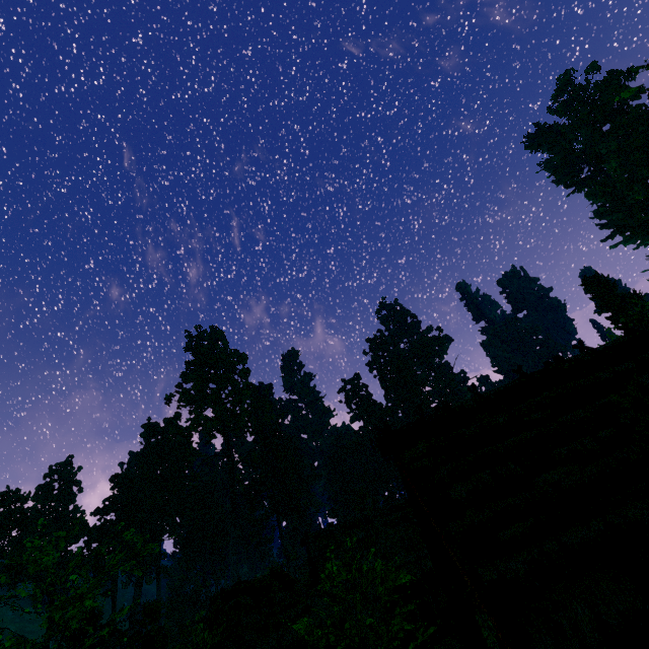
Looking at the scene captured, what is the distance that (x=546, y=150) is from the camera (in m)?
77.4

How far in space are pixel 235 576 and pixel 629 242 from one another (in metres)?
90.6

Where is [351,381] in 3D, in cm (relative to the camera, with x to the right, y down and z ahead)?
(611, 1303, 7381)

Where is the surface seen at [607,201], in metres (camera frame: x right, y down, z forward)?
(57.76, -25.11, 66.12)

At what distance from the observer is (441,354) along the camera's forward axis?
7406 centimetres

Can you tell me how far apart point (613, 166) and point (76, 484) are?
10552cm

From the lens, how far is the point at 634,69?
531 inches

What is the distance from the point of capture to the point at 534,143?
79688 mm

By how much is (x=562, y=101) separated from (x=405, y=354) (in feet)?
205

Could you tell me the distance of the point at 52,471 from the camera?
178 feet

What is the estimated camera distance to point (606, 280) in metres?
39.6

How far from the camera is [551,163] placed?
246 feet

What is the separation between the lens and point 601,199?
6506 centimetres

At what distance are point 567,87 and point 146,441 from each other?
11232cm

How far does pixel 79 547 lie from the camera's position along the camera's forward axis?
936 inches

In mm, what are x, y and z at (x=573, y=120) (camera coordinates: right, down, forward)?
(51354, -42150, 66938)
